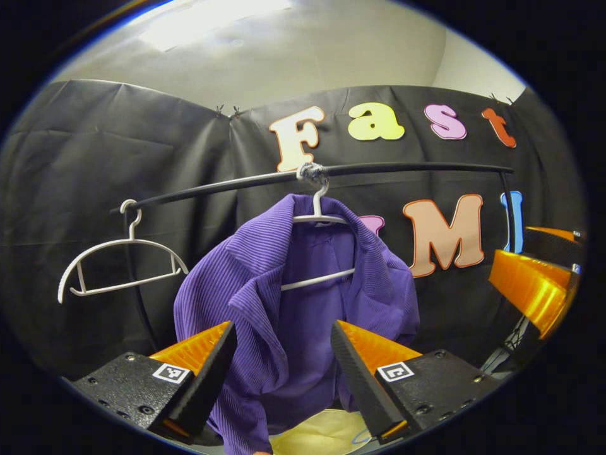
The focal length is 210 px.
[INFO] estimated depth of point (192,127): 0.74 meters.
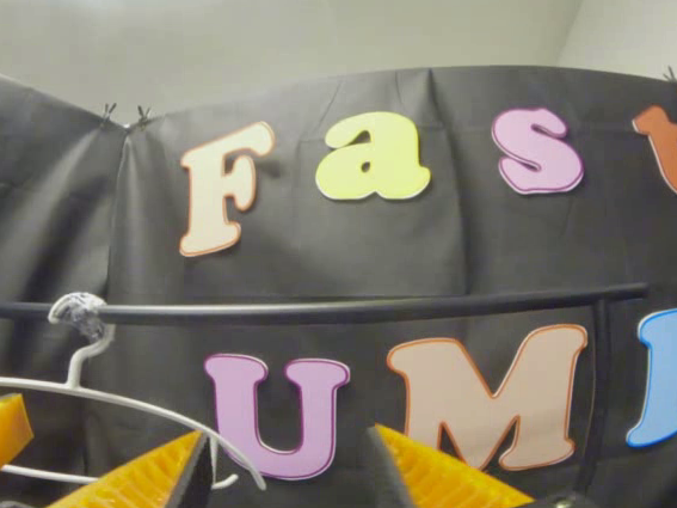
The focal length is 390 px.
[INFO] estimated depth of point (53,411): 0.56 meters.
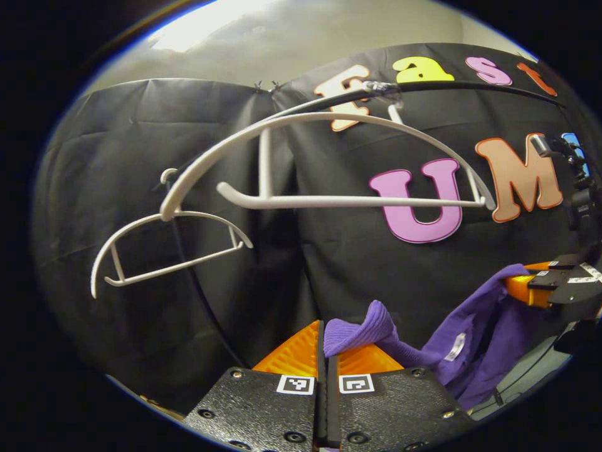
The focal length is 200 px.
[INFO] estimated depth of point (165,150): 0.49 meters.
